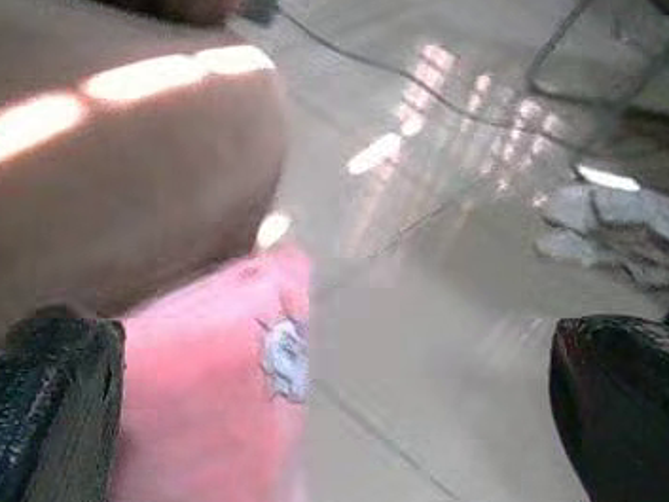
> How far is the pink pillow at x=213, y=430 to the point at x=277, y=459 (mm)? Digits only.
84
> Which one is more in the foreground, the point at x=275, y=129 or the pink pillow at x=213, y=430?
pink pillow at x=213, y=430
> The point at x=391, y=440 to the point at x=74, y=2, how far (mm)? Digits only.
704
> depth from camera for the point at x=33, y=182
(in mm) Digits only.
640
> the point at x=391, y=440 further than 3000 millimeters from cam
No.
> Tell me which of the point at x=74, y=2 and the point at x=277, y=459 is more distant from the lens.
point at x=74, y=2
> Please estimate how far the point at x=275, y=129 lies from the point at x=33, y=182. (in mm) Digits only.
308
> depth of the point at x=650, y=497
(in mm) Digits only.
81
